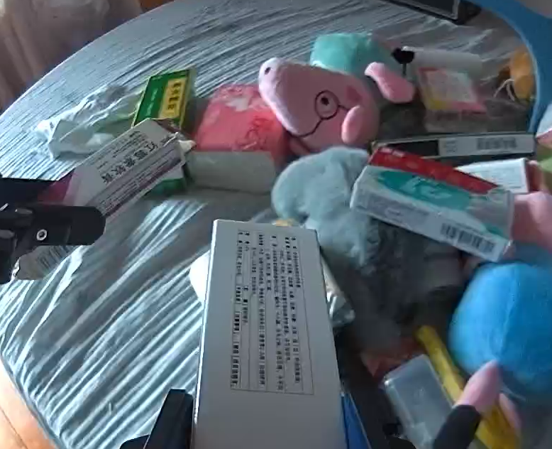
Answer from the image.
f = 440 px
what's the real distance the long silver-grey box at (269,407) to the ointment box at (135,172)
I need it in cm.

14.8cm

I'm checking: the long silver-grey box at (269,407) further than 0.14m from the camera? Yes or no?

no

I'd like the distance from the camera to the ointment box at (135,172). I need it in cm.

21.5cm

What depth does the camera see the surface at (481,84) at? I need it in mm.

491mm

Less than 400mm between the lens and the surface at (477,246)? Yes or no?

yes

